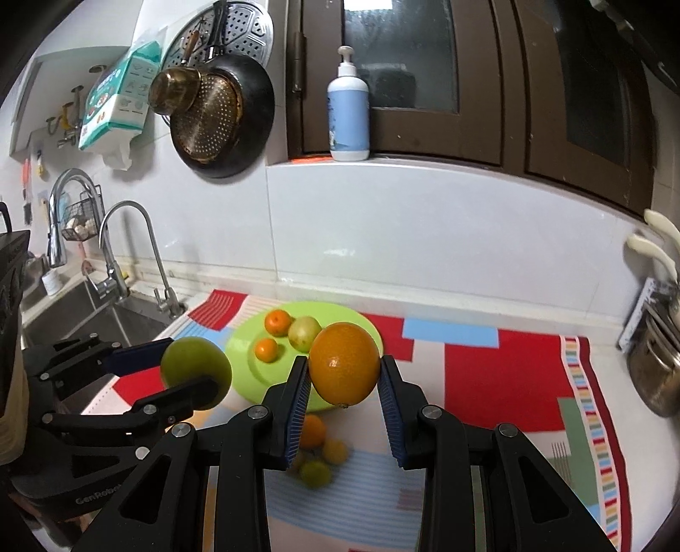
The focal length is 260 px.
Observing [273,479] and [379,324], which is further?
[379,324]

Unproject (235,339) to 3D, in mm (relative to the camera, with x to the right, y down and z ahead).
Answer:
(-161, 71, 359)

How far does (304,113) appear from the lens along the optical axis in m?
0.369

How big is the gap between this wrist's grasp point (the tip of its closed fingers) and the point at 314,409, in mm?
163

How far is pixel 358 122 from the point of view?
1.028 feet

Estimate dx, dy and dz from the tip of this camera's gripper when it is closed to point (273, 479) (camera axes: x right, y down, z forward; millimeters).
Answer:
(-70, 146, 71)

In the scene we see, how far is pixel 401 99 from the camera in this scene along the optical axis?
328 mm

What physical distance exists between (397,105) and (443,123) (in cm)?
8.0

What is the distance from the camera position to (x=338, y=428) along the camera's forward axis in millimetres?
258

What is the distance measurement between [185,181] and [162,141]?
0.122m

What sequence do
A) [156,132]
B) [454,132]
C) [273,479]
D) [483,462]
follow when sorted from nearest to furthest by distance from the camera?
[483,462], [273,479], [454,132], [156,132]

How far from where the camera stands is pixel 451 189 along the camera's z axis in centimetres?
31.5

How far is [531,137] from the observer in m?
0.284

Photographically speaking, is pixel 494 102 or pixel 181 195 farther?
pixel 181 195

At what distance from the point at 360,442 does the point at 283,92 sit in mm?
523

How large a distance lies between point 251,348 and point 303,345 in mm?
84

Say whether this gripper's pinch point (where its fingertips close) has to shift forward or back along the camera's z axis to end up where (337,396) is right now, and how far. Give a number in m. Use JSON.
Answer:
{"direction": "back", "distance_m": 0.029}

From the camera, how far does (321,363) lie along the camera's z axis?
0.104 metres

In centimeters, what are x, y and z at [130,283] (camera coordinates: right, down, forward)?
(-62.0, -2.4, 57.4)

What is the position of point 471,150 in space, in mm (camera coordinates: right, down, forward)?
(199, -223, 332)

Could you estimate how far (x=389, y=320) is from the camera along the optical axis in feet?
1.347

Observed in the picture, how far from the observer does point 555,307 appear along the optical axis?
1.125 feet

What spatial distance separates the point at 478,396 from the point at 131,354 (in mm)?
356

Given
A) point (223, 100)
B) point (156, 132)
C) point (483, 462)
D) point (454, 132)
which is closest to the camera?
point (483, 462)

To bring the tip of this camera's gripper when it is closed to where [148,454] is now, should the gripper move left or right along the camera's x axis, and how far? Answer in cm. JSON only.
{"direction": "left", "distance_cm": 5.8}

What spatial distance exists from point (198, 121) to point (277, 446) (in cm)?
44.9
